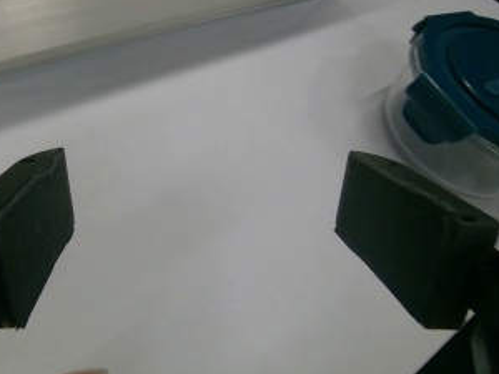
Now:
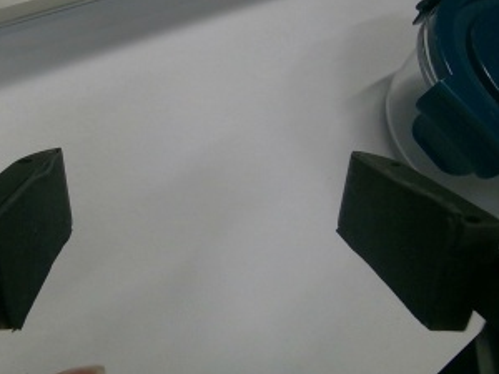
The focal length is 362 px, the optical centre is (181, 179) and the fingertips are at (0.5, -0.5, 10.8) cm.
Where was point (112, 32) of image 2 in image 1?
[119, 75]
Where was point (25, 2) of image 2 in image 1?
[40, 51]
